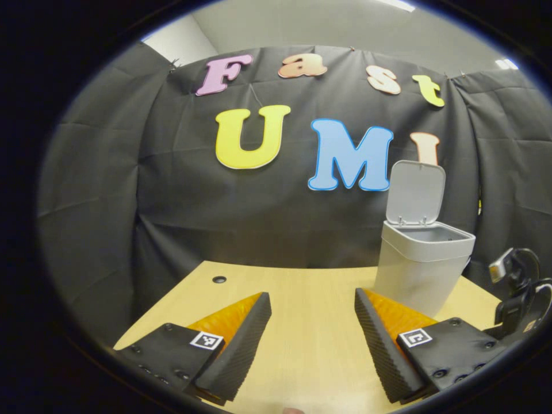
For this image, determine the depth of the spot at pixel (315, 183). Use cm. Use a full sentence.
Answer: The spot at pixel (315, 183) is at a depth of 64.2 cm.
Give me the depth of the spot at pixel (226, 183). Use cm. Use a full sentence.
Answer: The image puts the spot at pixel (226, 183) at a depth of 69.5 cm.
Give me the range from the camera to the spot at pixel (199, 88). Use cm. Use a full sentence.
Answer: In camera coordinates, the spot at pixel (199, 88) has a depth of 64.7 cm.
